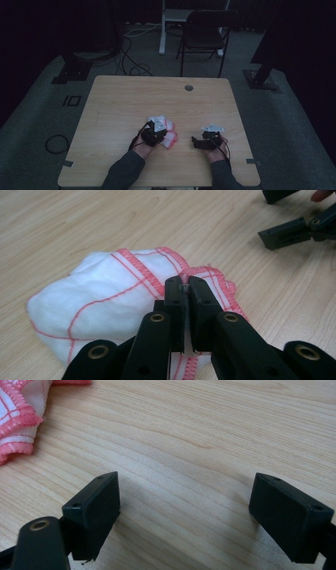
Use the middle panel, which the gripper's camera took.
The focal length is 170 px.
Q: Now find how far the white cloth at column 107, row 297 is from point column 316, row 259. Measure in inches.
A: About 8.3 inches.
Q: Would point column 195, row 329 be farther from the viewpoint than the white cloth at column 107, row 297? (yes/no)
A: No.
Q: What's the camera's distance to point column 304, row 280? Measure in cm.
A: About 16.9 centimeters.
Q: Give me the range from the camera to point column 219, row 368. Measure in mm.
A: About 70 millimeters.
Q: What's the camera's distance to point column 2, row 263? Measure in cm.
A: About 20.0 centimeters.
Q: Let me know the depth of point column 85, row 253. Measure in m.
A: About 0.201 meters.
